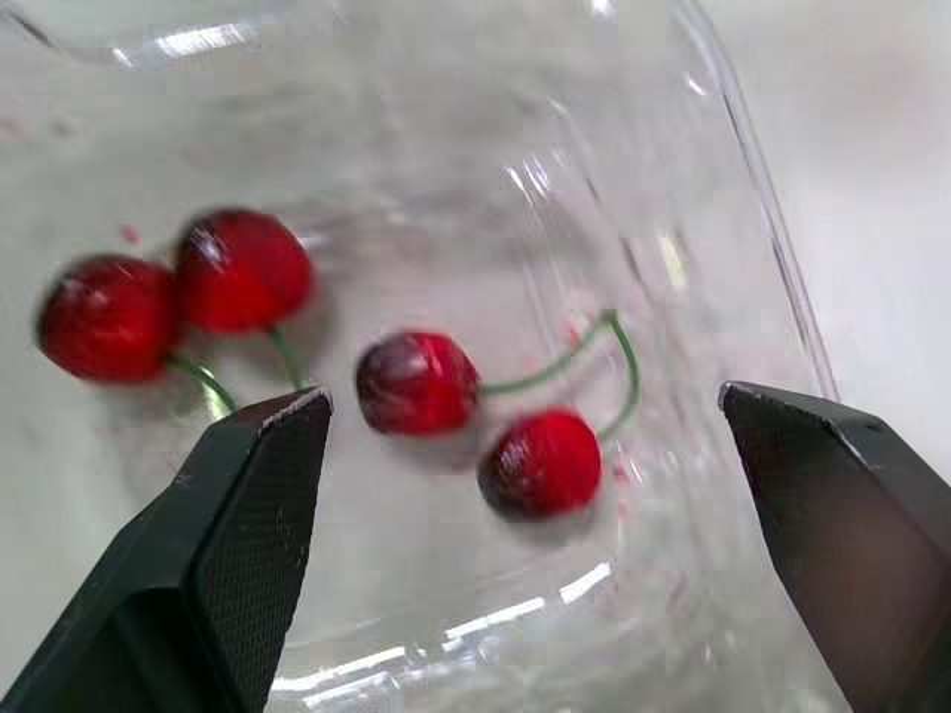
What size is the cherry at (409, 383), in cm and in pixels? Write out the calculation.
True span ≈ 3.1 cm
Edges: (357, 383), (477, 383)
Span in the image = 477 - 357 = 120 px
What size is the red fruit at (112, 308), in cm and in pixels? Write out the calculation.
True span ≈ 3.1 cm
Edges: (98, 379), (123, 255)
Span in the image = √((123 - 98)² + (379 - 255)²) = 126 px
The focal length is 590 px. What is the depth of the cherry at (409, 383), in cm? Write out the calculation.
Distance = focal length × true span / span in the image = 590 × 3.1 / 120 = 15.2 cm
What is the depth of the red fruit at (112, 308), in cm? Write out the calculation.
Distance = focal length × true span / span in the image = 590 × 3.1 / 126 = 14.5 cm
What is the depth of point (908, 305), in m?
0.166
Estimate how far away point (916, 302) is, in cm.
16.6
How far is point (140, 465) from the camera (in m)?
0.150
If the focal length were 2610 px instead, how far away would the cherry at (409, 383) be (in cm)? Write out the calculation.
Distance = focal length × true span / span in the image = 2610 × 3.1 / 120 = 67.4 cm
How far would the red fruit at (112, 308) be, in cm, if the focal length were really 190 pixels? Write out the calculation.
Distance = focal length × true span / span in the image = 190 × 3.1 / 126 = 4.7 cm
